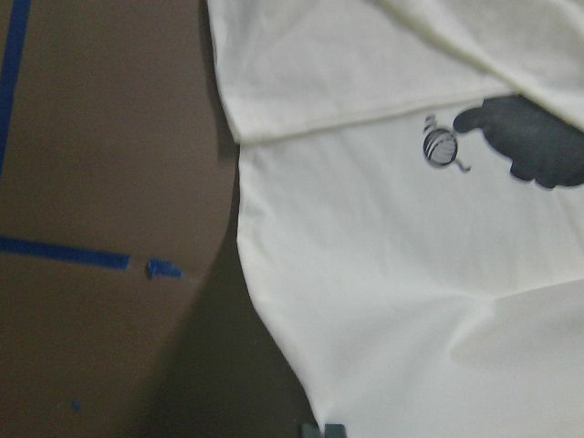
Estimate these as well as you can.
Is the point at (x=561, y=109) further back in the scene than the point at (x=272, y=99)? yes
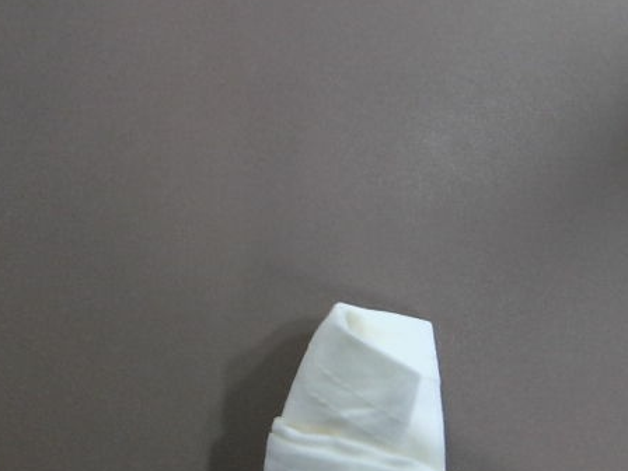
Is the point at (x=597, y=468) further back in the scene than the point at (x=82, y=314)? yes
